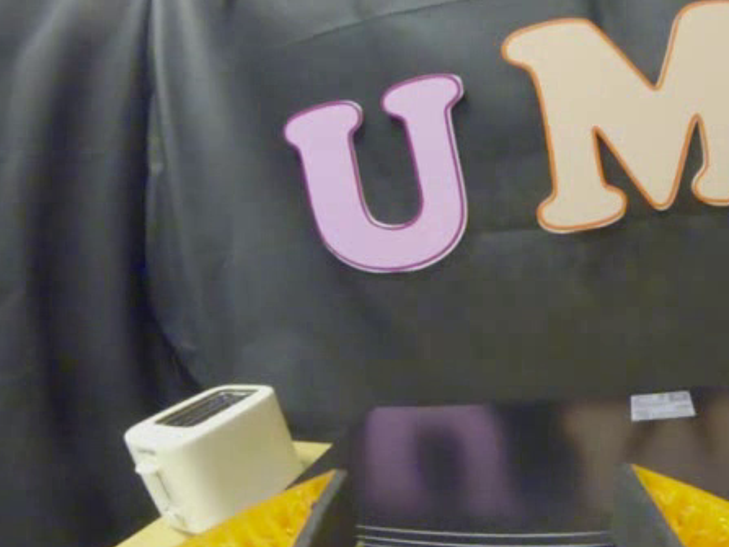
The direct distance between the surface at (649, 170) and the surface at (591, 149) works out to eight centimetres.
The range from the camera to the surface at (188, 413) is sixty-six centimetres.
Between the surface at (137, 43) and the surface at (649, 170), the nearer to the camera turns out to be the surface at (649, 170).
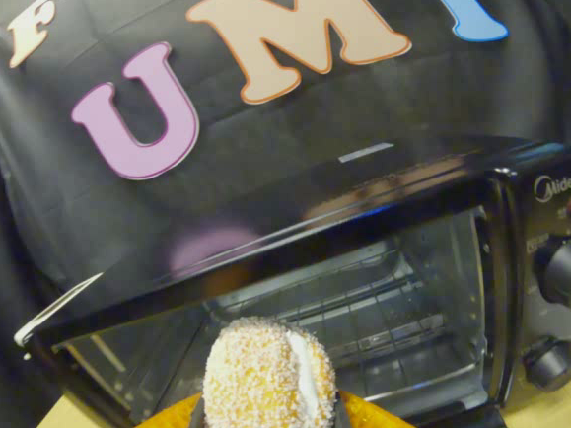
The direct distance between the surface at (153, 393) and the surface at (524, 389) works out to twenty-seven centimetres.
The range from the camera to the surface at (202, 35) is fifty-four centimetres.
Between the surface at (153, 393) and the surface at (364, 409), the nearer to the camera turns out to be the surface at (364, 409).
